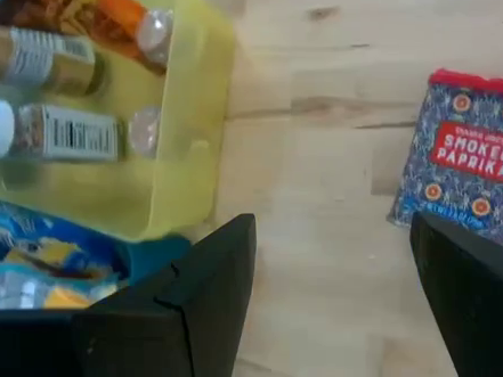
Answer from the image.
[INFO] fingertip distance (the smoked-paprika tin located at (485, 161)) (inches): 3.8
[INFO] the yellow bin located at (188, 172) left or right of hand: left
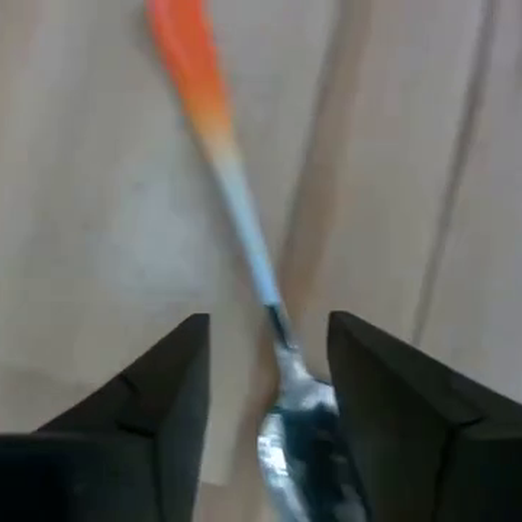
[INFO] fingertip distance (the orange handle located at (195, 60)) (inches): 3.3
